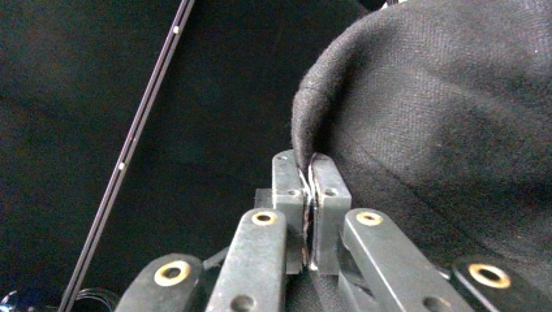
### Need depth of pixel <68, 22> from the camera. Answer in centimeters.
91.8 cm

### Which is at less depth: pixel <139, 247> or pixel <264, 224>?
pixel <264, 224>

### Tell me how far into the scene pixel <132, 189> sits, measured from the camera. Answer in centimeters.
111.5 cm

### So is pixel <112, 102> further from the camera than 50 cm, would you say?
yes

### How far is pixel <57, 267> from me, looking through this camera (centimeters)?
107.9 cm

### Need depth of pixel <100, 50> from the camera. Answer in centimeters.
96.5 cm

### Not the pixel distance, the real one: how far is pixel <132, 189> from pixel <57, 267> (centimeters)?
40.3 cm

